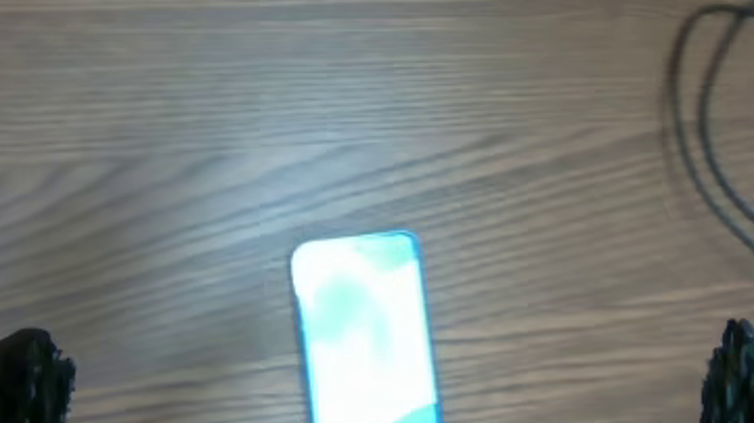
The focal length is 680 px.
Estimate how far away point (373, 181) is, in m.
0.425
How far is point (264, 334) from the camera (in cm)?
38.7
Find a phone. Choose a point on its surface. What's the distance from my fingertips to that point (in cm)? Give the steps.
Where the fingertips would meet: at (388, 370), depth: about 9.5 cm
Phone: at (369, 367), depth: about 39.4 cm
Forward = object depth - fingertip depth = 39.4 - 9.5 = 29.9 cm
Right of the fingertips: about -1.4 cm
Down from the fingertips: about 10.4 cm
Distance = sqrt(forward^2 + right^2 + down^2) = sqrt(29.9^2 + (-1.4)^2 + 10.4^2) = 31.7 cm
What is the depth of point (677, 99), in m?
0.506
